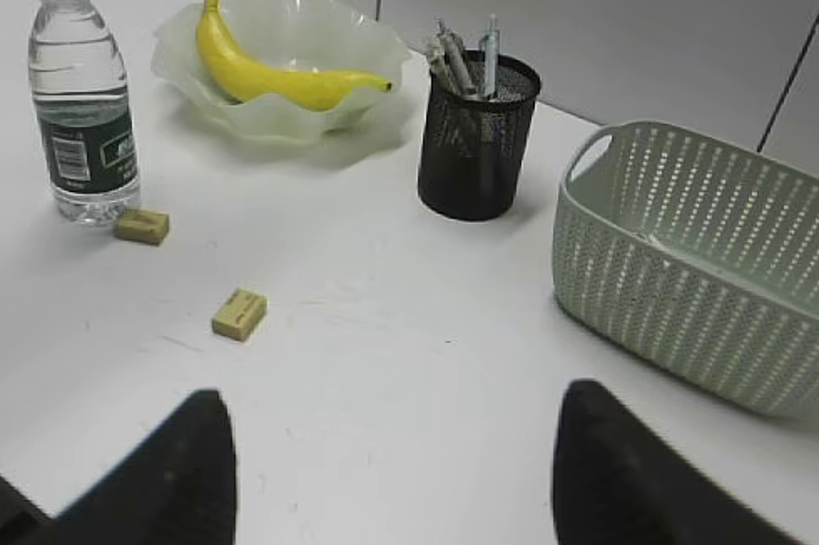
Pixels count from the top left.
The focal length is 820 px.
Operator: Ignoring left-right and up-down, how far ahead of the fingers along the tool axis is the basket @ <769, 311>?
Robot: 28.8 centimeters
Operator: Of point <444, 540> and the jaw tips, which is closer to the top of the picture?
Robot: the jaw tips
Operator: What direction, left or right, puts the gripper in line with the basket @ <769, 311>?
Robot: right
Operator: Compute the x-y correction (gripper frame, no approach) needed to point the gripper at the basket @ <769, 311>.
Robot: right: 20.2 centimeters and down: 12.6 centimeters
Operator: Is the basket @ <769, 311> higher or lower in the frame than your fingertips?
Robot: higher
